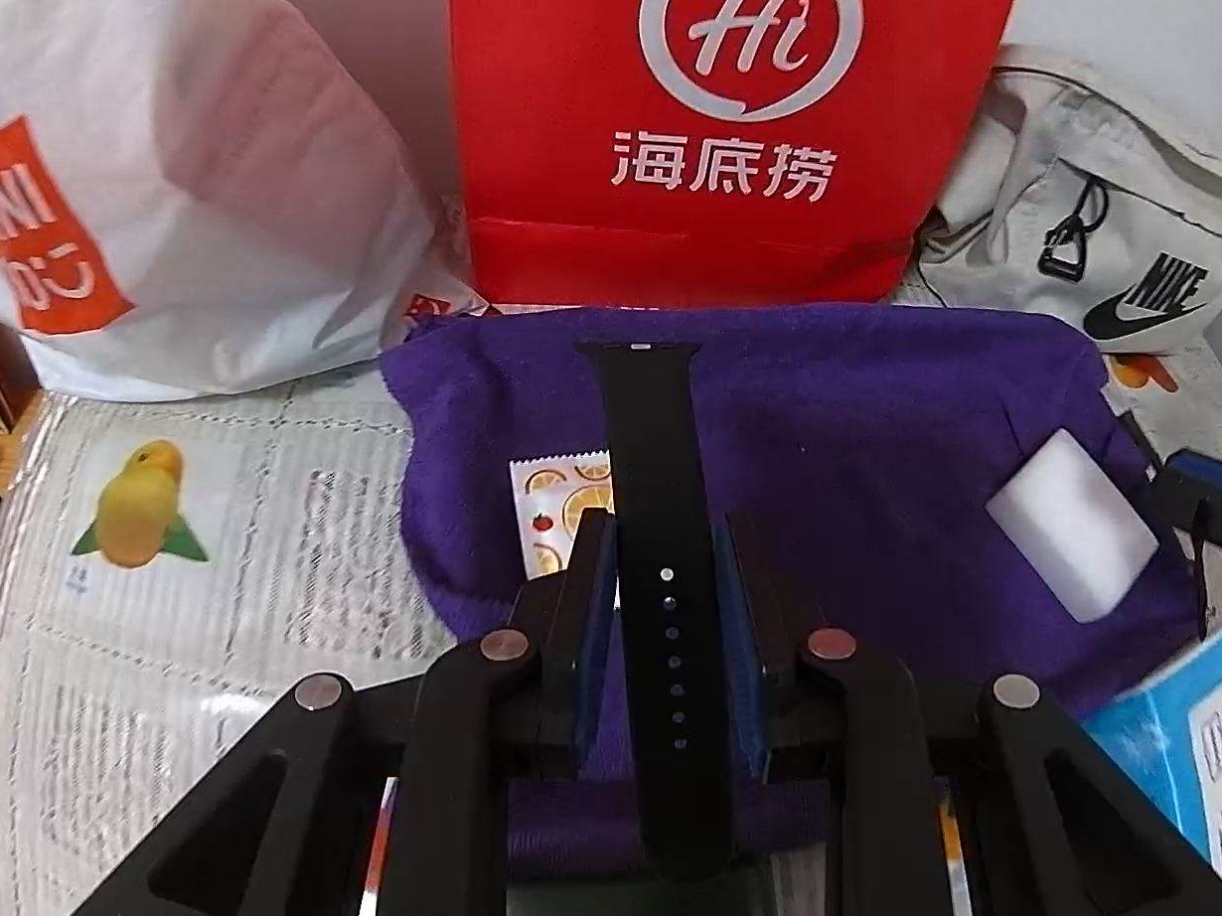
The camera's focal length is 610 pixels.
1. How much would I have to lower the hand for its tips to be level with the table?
0.099 m.
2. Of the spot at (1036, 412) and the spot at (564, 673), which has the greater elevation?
The spot at (564, 673).
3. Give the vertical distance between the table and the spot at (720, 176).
0.084 m.
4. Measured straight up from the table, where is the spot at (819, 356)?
0.018 m.
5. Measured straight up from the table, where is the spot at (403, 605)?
0.000 m.
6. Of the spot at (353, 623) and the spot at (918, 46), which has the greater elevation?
The spot at (918, 46).
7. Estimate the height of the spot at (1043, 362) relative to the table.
0.028 m.
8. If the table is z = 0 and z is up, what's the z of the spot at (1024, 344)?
0.029 m.
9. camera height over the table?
0.221 m.
